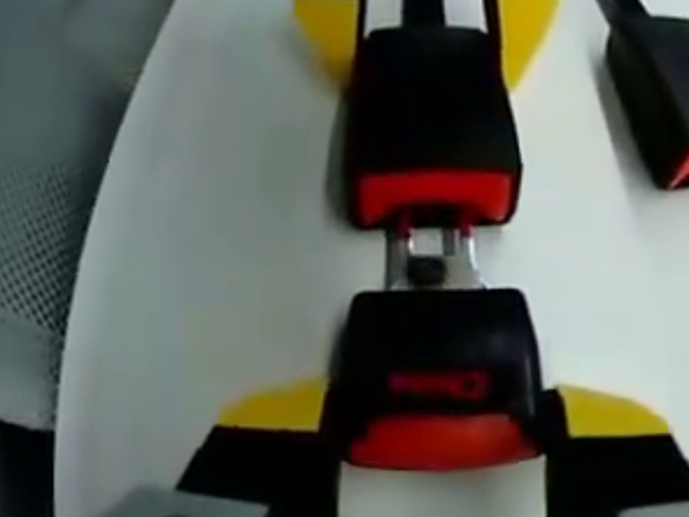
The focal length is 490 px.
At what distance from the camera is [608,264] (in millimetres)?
141

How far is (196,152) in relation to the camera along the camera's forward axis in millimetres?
180

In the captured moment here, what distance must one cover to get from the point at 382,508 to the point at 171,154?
14.4 centimetres

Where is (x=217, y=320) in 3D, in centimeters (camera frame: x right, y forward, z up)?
(-4.1, 15.3, -2.0)

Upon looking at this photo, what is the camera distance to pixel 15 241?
167mm

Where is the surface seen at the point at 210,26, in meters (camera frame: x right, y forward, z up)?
(-0.067, 0.210, 0.106)

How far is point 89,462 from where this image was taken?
140 mm

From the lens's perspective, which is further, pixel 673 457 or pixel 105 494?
pixel 105 494

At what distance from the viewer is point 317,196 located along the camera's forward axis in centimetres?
16.6

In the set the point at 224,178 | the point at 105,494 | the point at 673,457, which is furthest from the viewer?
the point at 224,178

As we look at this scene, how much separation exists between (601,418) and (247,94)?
16.9cm

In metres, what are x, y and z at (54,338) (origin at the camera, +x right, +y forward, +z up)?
(-0.116, 0.171, -0.036)

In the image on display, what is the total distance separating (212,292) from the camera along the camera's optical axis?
157mm

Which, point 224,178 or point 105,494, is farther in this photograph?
point 224,178

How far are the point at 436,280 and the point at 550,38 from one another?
125 millimetres

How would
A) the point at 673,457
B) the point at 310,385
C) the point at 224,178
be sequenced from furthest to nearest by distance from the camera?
the point at 224,178 > the point at 310,385 > the point at 673,457

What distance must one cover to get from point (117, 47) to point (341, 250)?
0.17 metres

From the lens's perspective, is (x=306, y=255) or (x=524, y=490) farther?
(x=306, y=255)

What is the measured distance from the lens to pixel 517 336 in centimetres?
11.6

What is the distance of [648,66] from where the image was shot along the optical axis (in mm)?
139

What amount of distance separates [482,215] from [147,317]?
114 mm

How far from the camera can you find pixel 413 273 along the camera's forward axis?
0.453 ft

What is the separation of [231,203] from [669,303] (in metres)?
0.15
